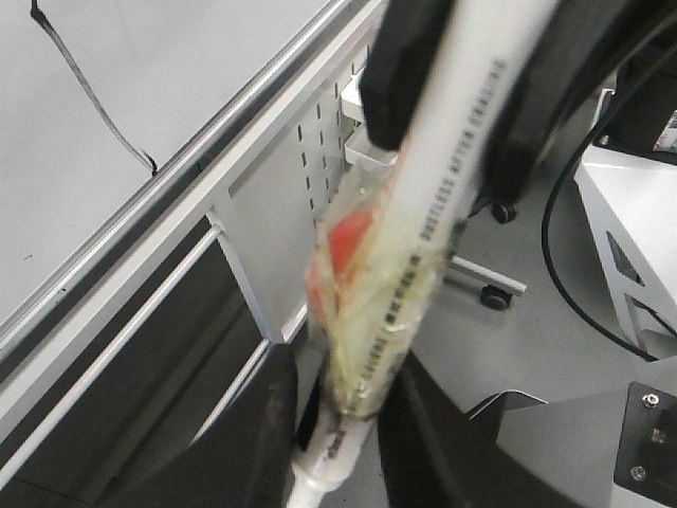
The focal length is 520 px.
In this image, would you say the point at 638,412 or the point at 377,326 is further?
the point at 638,412

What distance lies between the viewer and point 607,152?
1.676 ft

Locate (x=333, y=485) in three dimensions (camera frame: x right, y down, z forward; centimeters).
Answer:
(-0.1, 5.0, 10.3)

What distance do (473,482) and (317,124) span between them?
0.58m

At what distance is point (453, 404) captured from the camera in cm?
8.7

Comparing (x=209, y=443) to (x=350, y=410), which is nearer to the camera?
(x=209, y=443)

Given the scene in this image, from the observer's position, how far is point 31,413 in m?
0.38

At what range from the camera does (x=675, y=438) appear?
15.38 inches

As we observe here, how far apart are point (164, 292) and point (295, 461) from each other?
0.38 metres

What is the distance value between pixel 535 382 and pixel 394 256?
1.19 m

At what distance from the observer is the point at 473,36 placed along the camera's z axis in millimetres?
72

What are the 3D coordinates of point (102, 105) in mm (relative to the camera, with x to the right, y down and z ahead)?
(-149, -80, 332)

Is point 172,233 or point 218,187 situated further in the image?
point 218,187

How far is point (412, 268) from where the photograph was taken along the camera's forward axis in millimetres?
84

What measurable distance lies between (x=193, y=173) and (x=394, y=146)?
1.228ft

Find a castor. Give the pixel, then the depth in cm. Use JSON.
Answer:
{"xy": [494, 298], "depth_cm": 122.1}

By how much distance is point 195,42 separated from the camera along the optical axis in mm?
382

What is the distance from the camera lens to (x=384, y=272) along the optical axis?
8.6cm
